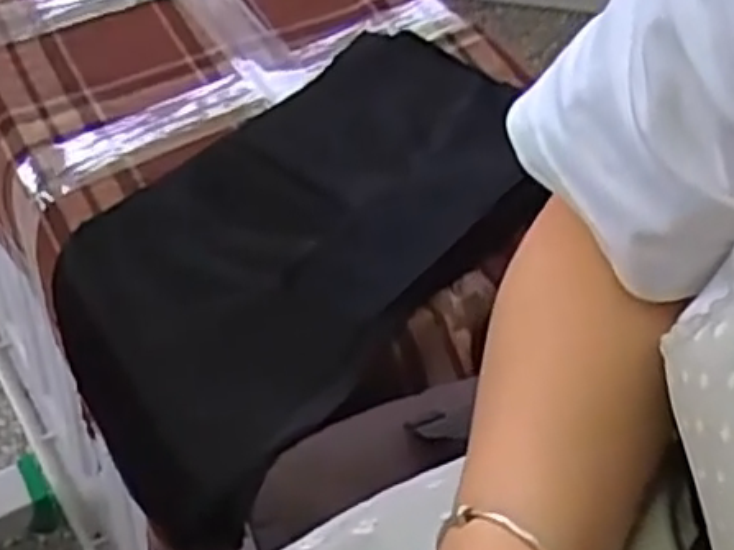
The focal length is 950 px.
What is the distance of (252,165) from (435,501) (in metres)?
0.391

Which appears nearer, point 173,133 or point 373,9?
point 173,133

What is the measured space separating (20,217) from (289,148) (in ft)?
0.769

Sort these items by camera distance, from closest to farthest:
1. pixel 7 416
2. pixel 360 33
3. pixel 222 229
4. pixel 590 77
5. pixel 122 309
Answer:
pixel 590 77
pixel 122 309
pixel 222 229
pixel 360 33
pixel 7 416

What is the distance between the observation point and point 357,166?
2.554 ft

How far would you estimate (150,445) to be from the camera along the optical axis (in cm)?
62.3

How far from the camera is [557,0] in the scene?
5.658 feet

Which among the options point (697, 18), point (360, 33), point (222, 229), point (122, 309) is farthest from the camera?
point (360, 33)

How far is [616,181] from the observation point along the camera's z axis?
1.035 ft

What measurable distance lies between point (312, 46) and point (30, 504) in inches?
21.86

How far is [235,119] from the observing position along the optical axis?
32.07 inches

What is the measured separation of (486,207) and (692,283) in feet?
1.270

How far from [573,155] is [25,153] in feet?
1.824

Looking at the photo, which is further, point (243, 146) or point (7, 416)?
point (7, 416)

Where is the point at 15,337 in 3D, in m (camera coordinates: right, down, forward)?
(-0.433, 0.077, 1.143)

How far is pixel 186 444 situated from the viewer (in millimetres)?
631

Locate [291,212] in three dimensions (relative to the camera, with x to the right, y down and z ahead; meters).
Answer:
(-0.058, -0.048, 0.724)

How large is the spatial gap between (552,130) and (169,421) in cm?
37.4

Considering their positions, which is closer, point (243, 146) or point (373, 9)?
point (243, 146)

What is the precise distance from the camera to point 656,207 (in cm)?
30.5

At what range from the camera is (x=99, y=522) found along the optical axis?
1.029 m

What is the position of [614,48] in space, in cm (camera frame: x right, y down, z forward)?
(8.0, -7.4, 32.0)

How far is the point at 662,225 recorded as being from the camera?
1.007 feet
